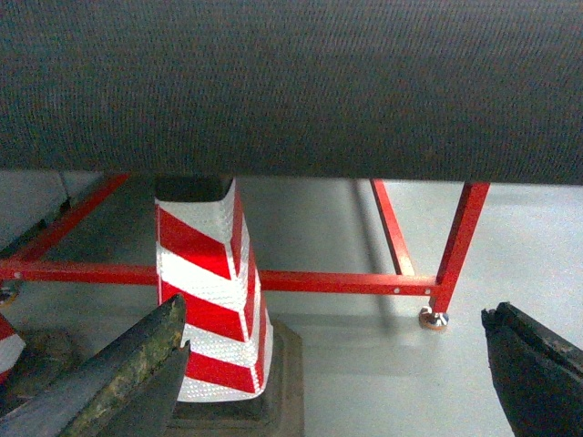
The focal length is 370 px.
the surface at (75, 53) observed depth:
11.1 centimetres.
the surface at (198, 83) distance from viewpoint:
11.1 centimetres.
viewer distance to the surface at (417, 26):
10.4 centimetres.
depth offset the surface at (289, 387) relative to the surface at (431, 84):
69.0 centimetres.
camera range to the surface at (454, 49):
10.7 centimetres.
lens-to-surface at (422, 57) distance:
10.7 centimetres.
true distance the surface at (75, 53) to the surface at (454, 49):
11.5 centimetres.
